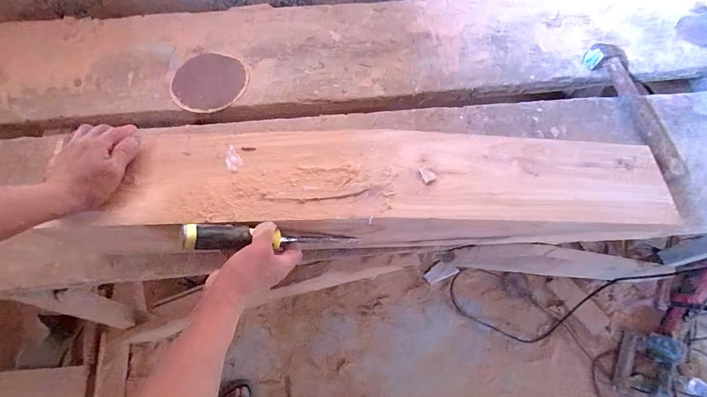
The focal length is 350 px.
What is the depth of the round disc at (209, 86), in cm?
77.8
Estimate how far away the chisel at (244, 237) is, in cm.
48.9
